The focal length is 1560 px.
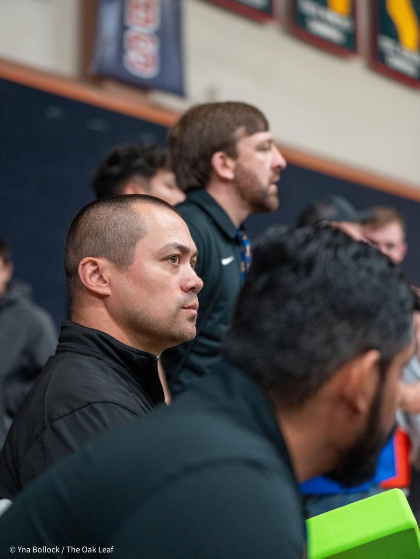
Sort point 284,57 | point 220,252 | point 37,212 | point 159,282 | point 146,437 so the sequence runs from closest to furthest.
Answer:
point 146,437
point 159,282
point 220,252
point 37,212
point 284,57

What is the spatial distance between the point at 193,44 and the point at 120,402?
7509 millimetres

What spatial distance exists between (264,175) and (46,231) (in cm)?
347

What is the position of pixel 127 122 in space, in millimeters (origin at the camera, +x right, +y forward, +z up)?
(-474, 8906, 897)

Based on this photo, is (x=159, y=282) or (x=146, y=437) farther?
(x=159, y=282)

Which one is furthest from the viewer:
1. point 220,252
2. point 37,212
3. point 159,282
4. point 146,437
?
point 37,212

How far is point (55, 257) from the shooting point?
8.12m

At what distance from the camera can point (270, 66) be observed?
10.7 metres

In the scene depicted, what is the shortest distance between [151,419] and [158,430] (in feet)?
0.18

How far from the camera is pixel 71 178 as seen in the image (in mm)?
8297

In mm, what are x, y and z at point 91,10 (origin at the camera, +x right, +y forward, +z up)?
(-666, 8758, 1514)

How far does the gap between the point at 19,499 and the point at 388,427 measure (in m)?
0.44

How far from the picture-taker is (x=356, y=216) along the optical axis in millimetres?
6219

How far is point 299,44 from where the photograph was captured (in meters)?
11.1

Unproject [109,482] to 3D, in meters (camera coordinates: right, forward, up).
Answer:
(-0.10, 1.59, -0.21)

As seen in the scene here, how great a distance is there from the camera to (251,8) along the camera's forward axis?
10.3 meters

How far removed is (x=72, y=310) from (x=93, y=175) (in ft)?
7.63

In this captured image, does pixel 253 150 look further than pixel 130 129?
No

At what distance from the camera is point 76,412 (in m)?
2.46

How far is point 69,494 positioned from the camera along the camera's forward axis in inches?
64.2

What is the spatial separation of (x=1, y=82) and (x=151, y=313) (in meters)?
4.81

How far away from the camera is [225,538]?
4.93 feet

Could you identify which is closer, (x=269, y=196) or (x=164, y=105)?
(x=269, y=196)
